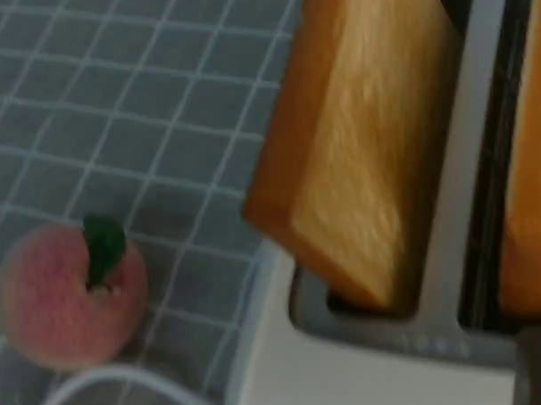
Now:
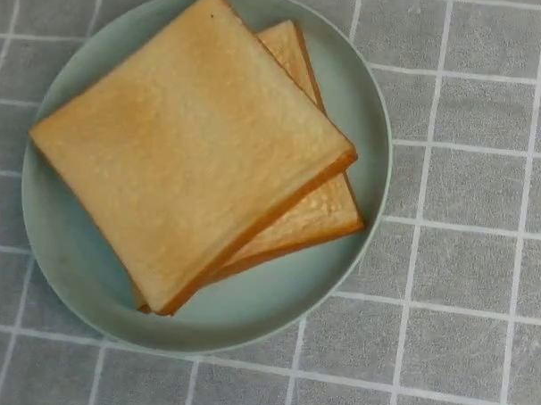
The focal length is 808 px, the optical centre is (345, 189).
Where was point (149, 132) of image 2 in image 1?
out of view
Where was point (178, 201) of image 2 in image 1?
out of view
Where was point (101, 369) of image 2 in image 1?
out of view
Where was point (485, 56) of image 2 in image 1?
out of view
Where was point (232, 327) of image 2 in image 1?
out of view
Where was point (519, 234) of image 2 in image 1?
out of view
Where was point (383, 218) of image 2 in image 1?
out of view
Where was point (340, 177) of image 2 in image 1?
out of view
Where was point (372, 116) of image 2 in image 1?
out of view
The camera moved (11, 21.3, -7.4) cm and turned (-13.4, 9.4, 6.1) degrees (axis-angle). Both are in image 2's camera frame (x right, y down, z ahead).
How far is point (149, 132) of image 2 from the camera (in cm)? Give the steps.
Match in image 1: out of view, so can't triangulate
Estimated depth ~ 38.4 cm
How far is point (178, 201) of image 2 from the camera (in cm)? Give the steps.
Match in image 1: out of view, so can't triangulate
Estimated depth ~ 37.2 cm
